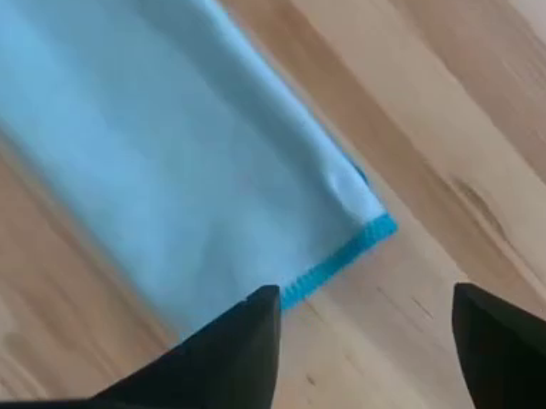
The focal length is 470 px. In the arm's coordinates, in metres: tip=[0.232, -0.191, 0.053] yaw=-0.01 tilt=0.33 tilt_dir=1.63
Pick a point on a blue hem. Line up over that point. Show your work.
Blue hem: pixel (381, 225)
Spot straight below the gripper: (360, 271)
Gap right in the image ≈ 0.008 m
Gap up in the image ≈ 0.018 m
Image right, in the arm's axes = (cos(yaw), sin(yaw)) = (cos(-0.01), sin(-0.01)) = (1.000, -0.010)
Image up, in the arm's axes = (-sin(yaw), cos(yaw)) = (0.010, 1.000)
Move = gap right · image right + gap up · image up = 0.008 · (1.000, -0.010) + 0.018 · (0.010, 1.000) = (0.008, 0.018) m
Goal = tip + move = (0.232, -0.191) + (0.008, 0.018) = (0.240, -0.173) m
Distance to move = √(0.008² + 0.018²) = 0.01970 m
Lined up to begin with (within 0.02 m)? 0.01970 < 0.02, so yes
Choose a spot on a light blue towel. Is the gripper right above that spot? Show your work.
Light blue towel: pixel (99, 54)
Spot straight below the gripper: (360, 271)
Gap right in the image ≈ -0.098 m
Gap up in the image ≈ 0.081 m
Image right, in the arm's axes = (cos(yaw), sin(yaw)) = (cos(-0.01), sin(-0.01)) = (1.000, -0.010)
Image up, in the arm's axes = (-sin(yaw), cos(yaw)) = (0.010, 1.000)
Move = gap right · image right + gap up · image up = -0.098 · (1.000, -0.010) + 0.081 · (0.010, 1.000) = (-0.097, 0.082) m
Goal = tip + move = (0.232, -0.191) + (-0.097, 0.082) = (0.135, -0.109) m
Distance to move = √((-0.097)² + 0.082²) = 0.127 m
Lined up (within 0.02 m)? 0.127 ≥ 0.02, so no
